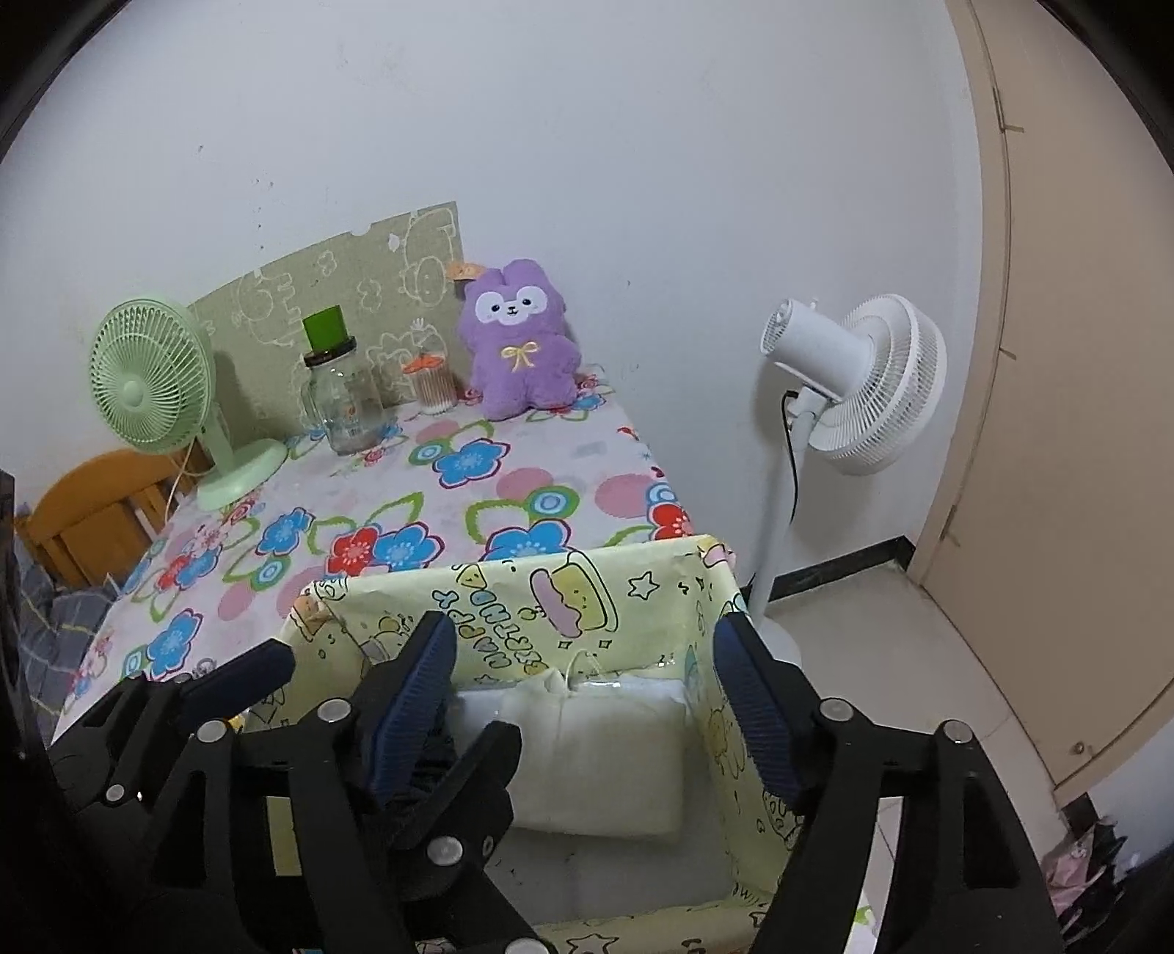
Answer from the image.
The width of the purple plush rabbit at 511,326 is 12.6 centimetres.
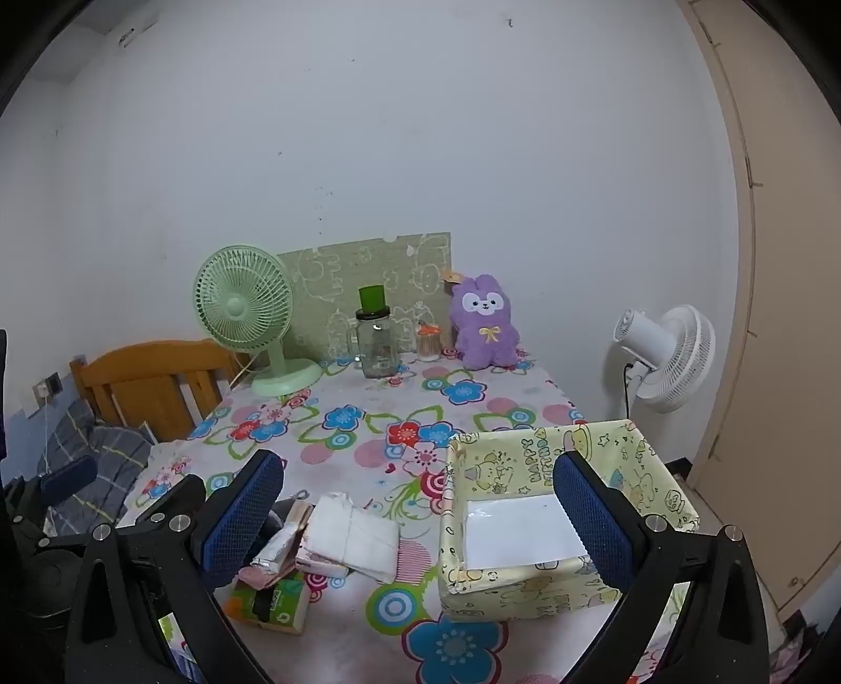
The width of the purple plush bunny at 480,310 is 12.2 centimetres.
